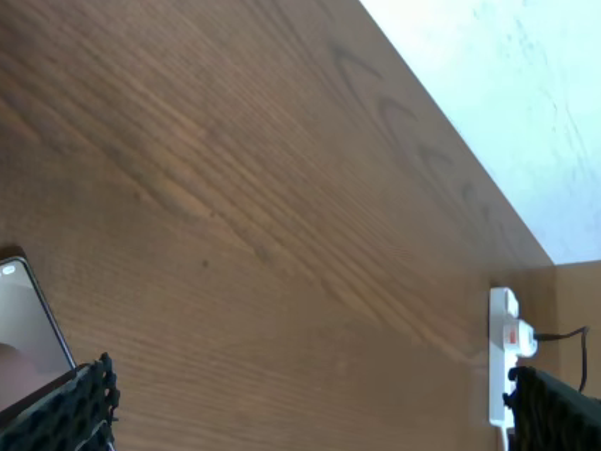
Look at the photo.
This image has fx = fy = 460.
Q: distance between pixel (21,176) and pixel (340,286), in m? Approximately 0.272m.
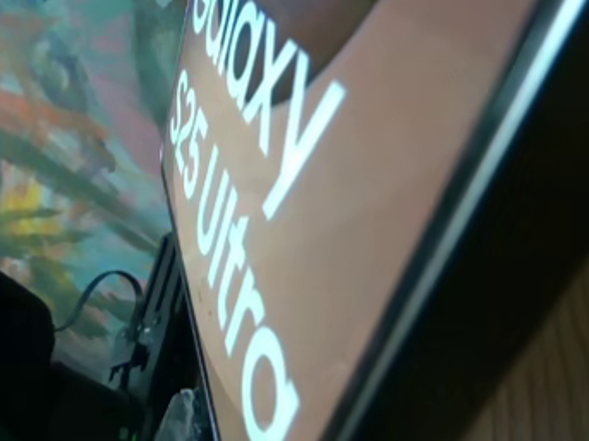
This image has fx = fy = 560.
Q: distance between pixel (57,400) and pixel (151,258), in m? Approximately 0.878m.
